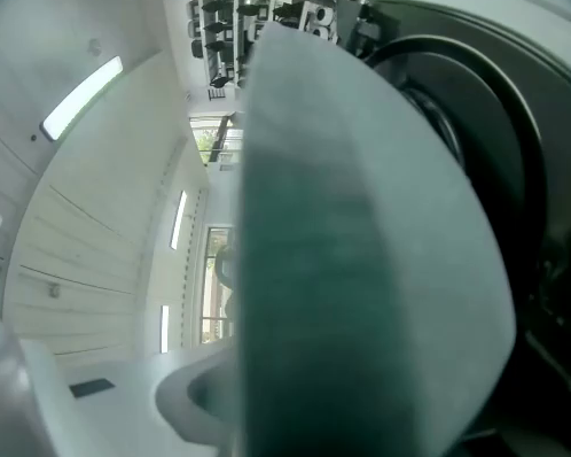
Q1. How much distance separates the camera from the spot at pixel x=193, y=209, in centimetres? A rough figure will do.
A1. ~445 centimetres.

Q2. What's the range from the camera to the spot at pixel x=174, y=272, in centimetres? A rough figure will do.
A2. ~331 centimetres.

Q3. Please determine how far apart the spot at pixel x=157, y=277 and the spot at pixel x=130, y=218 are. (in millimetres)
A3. ~1207 millimetres.

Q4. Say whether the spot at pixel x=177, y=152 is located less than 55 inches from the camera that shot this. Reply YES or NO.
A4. NO.

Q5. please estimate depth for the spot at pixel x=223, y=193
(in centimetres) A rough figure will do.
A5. ~514 centimetres.

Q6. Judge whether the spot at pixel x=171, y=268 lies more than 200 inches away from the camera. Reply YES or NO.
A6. NO.

